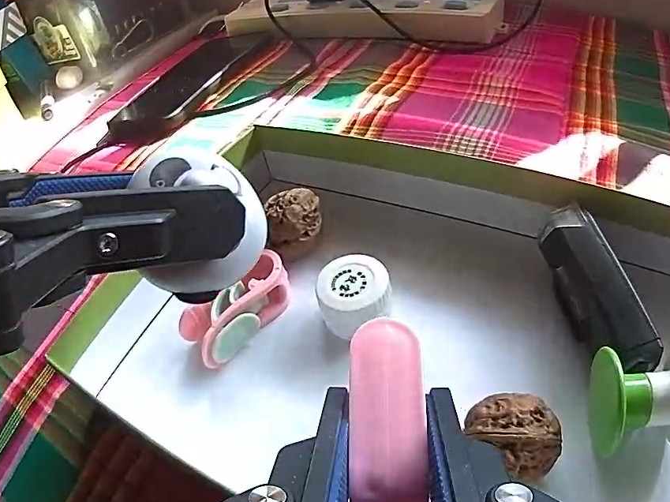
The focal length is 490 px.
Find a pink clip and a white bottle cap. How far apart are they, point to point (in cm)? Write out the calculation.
Pink clip: at (226, 324), depth ≈ 16.9 cm
White bottle cap: at (353, 288), depth ≈ 16.9 cm
Difference in the image plane ≈ 4.8 cm
Depth difference = 16.9 - 16.9 = 0.0 cm
Total distance = sqrt(difference in the image plane^2 + depth difference^2) = sqrt(4.8^2 + 0.0^2) = 4.8 cm
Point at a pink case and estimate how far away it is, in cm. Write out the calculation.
Location: (387, 398)
Edge pixels: (349, 417), (424, 417)
Apparent span = 424 - 349 = 75 px
Actual span ≈ 1.7 cm
Depth = focal length * actual span / apparent span = 490 * 1.7 / 75 = 11.1 cm
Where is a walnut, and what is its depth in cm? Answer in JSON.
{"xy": [514, 423], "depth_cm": 12.5}
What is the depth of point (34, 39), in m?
0.428
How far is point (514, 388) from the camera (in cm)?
15.7
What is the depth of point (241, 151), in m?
0.218
